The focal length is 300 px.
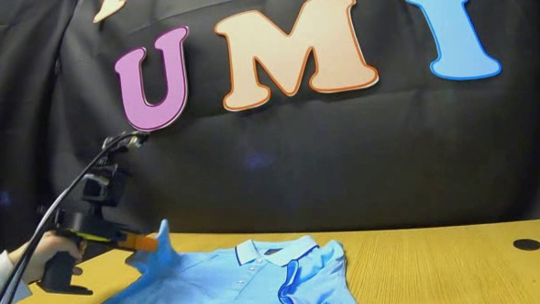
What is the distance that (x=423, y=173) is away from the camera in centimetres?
56.9

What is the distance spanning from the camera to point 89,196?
333 millimetres

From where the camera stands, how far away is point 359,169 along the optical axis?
24.22 inches

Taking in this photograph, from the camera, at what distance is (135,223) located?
2.728 ft

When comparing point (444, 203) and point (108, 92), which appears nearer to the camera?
point (444, 203)

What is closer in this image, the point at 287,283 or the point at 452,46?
the point at 287,283

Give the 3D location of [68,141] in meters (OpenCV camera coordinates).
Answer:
(-0.750, -0.088, 0.907)

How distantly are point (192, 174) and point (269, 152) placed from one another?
0.723 ft

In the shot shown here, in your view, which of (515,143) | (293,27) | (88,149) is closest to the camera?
(515,143)

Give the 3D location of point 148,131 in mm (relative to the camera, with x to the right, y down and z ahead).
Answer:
(-340, -77, 782)

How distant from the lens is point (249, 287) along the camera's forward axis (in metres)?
0.398

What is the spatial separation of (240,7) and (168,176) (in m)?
0.548

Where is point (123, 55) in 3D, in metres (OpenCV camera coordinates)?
(-0.465, -0.371, 0.807)

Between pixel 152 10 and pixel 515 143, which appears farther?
pixel 152 10

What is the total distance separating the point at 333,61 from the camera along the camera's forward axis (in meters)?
0.626

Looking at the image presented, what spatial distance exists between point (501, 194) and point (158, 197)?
34.89 inches

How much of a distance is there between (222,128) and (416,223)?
52.0cm

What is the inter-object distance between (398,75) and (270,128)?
318 millimetres

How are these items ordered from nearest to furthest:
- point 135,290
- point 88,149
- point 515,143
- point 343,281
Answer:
point 343,281
point 135,290
point 515,143
point 88,149

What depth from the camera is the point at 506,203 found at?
19.65 inches

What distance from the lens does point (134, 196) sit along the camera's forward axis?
0.820 m

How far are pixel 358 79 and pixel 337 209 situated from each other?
33.5 cm

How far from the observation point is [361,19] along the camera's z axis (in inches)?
23.73
